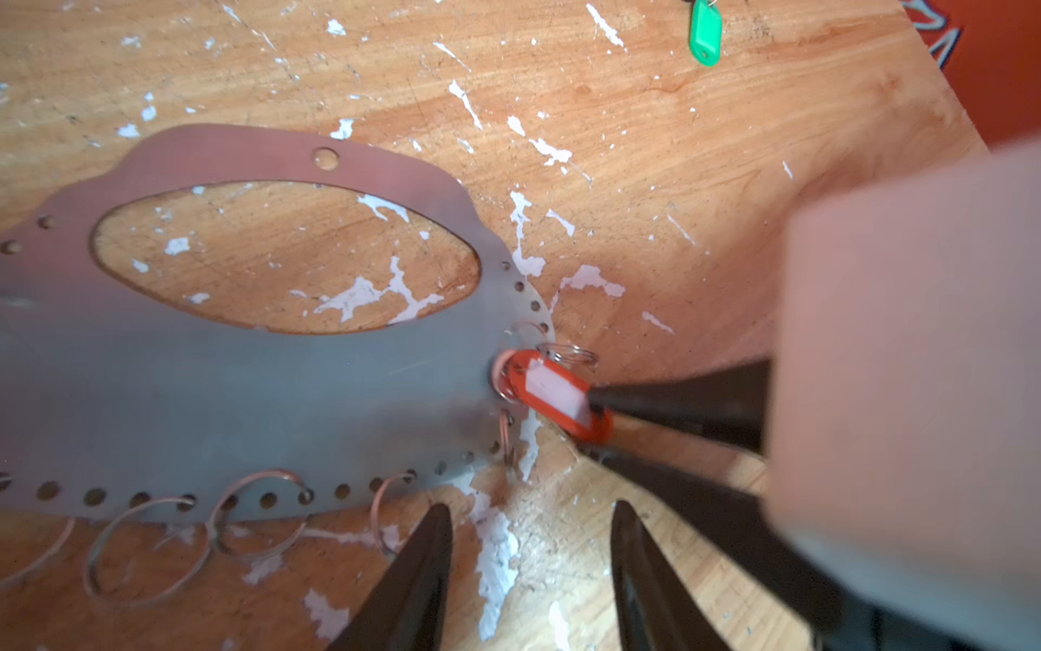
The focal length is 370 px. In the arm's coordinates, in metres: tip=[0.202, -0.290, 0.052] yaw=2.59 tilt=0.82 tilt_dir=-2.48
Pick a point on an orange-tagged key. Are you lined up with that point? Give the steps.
Orange-tagged key: pixel (551, 389)
Where the gripper would land if lowered straight down: (490, 497)
Gap right in the picture: about 0.019 m
Gap up in the picture: about 0.035 m
Picture right, in the arm's axes = (cos(yaw), sin(yaw)) = (cos(2.59), sin(2.59)) = (-0.852, 0.524)
Picture up, in the arm's axes = (-sin(yaw), cos(yaw)) = (-0.524, -0.852)
Move = gap right * picture right + gap up * picture up = 0.019 * (-0.852, 0.524) + 0.035 * (-0.524, -0.852) = (-0.035, -0.020) m
Goal = tip + move = (0.202, -0.290) + (-0.035, -0.020) = (0.167, -0.310) m
Length of the move = sqrt((-0.035)^2 + (-0.020)^2) = 0.040 m
Lined up (within 0.02 m)? 0.040 >= 0.02, so no
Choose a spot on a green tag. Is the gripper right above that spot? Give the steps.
Green tag: pixel (706, 21)
Where the gripper would land if lowered straight down: (490, 497)
Gap right in the picture: about 0.131 m
Gap up in the picture: about 0.253 m
Picture right, in the arm's axes = (cos(yaw), sin(yaw)) = (cos(2.59), sin(2.59)) = (-0.852, 0.524)
Picture up, in the arm's axes = (-sin(yaw), cos(yaw)) = (-0.524, -0.852)
Move = gap right * picture right + gap up * picture up = 0.131 * (-0.852, 0.524) + 0.253 * (-0.524, -0.852) = (-0.244, -0.147) m
Goal = tip + move = (0.202, -0.290) + (-0.244, -0.147) = (-0.042, -0.437) m
Length of the move = sqrt((-0.244)^2 + (-0.147)^2) = 0.285 m
Lined up (within 0.02 m)? 0.285 >= 0.02, so no
